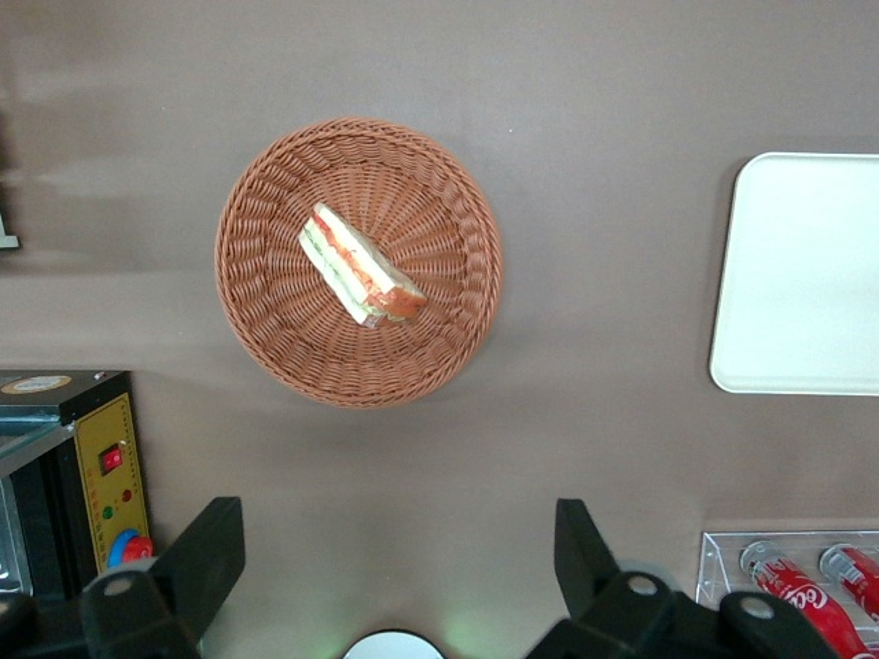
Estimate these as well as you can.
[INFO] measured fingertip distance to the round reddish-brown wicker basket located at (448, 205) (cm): 44.1
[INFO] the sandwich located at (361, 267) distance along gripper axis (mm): 341
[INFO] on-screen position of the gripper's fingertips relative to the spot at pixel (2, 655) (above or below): above
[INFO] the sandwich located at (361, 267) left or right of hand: left
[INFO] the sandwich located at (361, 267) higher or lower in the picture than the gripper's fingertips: higher
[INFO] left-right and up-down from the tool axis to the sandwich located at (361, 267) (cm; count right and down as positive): (-6.1, -6.1)
